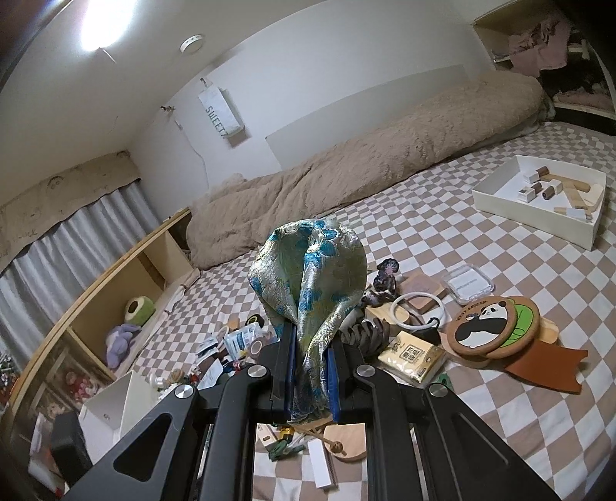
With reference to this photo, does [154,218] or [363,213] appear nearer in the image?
[363,213]

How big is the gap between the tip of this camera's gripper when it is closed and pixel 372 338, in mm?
184

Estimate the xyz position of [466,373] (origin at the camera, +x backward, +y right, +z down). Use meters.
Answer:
(-0.215, 0.184, 0.127)

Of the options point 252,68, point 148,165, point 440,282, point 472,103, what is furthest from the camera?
point 148,165

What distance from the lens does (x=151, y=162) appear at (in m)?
1.148

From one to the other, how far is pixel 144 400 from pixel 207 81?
1383 mm

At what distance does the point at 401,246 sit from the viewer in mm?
501

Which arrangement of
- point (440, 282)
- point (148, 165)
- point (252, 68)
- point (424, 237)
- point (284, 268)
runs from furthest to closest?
point (148, 165) → point (252, 68) → point (424, 237) → point (440, 282) → point (284, 268)

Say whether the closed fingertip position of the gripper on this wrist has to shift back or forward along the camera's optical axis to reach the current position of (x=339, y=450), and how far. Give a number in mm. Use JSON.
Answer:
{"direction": "forward", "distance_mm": 75}

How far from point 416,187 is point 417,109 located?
41.4 cm

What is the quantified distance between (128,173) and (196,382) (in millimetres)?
1404

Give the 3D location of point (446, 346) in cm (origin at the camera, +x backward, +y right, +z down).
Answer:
(-25.1, 17.0, 10.2)

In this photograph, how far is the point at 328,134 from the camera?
1.031m

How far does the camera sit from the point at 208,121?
102.4 cm

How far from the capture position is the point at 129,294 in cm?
93.0

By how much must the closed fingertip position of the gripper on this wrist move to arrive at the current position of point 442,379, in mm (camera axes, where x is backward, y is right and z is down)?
(-92, 151, 95)

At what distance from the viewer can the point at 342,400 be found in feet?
0.216

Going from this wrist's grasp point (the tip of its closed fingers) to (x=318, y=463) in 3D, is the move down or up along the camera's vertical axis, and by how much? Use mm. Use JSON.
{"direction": "down", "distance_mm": 185}

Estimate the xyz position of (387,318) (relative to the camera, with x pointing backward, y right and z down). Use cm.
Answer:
(-32.5, 11.2, 7.6)

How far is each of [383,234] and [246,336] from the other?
1.332 ft

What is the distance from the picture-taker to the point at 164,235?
101.8cm

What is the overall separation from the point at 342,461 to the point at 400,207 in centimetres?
63.8

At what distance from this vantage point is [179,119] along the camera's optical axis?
1011 mm

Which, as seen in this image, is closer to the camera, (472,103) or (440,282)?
(440,282)

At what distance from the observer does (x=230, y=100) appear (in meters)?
0.960

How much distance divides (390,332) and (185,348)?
0.579m

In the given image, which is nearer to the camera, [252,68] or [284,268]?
[284,268]
